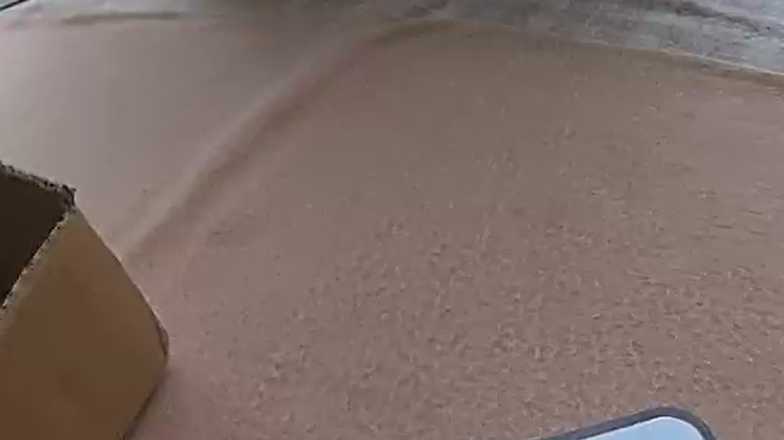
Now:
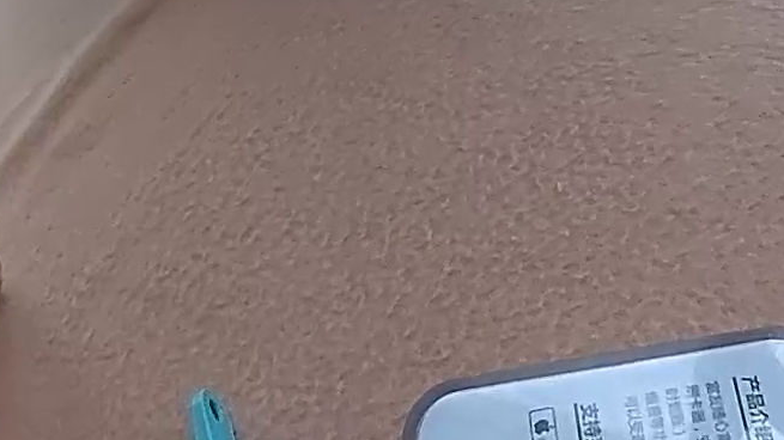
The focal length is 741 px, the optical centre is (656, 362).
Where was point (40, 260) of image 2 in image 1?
[211, 341]
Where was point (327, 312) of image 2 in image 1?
[550, 416]
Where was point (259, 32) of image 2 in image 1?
[423, 151]
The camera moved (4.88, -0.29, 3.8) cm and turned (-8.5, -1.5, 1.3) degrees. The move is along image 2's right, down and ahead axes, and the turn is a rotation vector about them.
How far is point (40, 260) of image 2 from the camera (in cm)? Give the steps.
In image 1: (211, 341)
Lens distortion: too large to triangulate
Depth ~ 15.7 cm
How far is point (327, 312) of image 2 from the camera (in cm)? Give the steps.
In image 1: (550, 416)
Lens distortion: too large to triangulate
Depth ~ 14.7 cm
